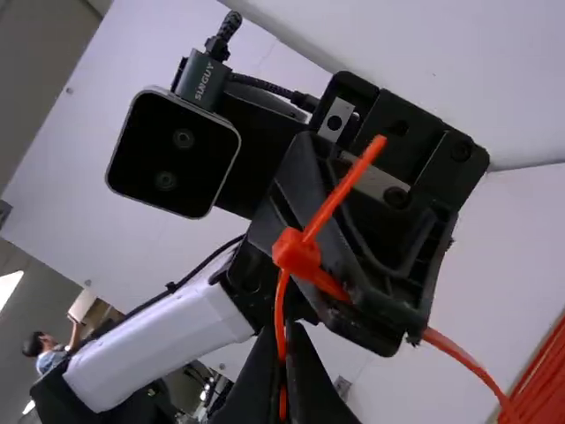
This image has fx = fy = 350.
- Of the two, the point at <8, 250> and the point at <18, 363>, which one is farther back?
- the point at <18, 363>
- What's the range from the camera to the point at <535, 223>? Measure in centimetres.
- 59.1 cm
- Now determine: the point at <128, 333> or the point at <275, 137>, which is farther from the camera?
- the point at <128, 333>
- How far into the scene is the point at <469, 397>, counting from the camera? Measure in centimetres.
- 50.6 cm
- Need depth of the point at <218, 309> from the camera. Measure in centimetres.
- 24.7 cm
